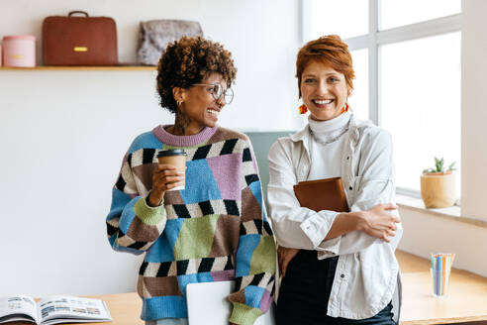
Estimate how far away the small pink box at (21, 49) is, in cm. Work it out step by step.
Endpoints: (2, 51), (36, 51)
Actual span ≈ 20.9 cm
Span in the image = 36 − 2 = 34 px
Focal length ≈ 620 px
Depth = focal length × actual span ÷ span in the image = 620 × 20.9 ÷ 34 = 381.1 cm
